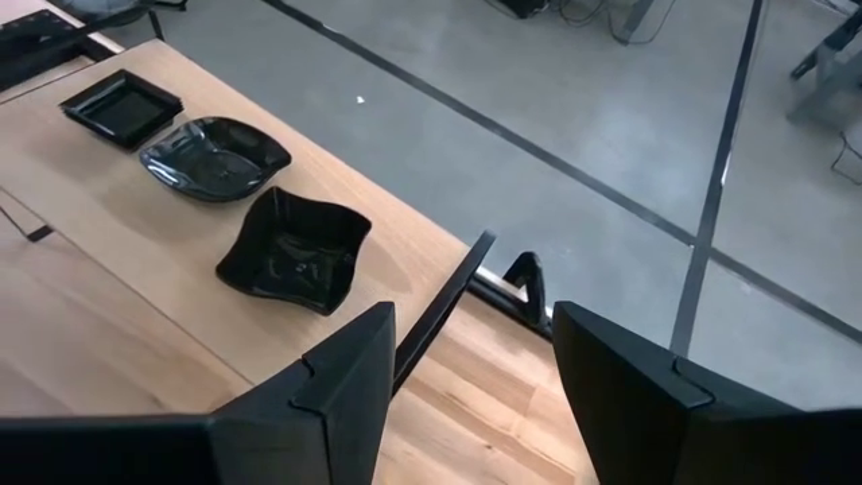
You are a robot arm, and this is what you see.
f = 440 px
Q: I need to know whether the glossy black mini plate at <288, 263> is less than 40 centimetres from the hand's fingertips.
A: yes
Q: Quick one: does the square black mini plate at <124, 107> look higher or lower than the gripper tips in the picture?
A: The square black mini plate at <124, 107> is higher in the picture.
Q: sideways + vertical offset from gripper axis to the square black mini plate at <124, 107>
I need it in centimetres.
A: The in-plane displacement from the gripper axis to the square black mini plate at <124, 107> amounts to 28.0 centimetres left and 3.5 centimetres up.
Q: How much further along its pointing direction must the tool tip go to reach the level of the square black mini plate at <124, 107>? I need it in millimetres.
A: The square black mini plate at <124, 107> is 288 millimetres ahead.
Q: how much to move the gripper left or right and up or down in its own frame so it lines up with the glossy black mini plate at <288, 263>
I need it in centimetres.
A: The alignment correction needed for the glossy black mini plate at <288, 263> in gripper coordinates is 12.7 centimetres left and 7.8 centimetres down.
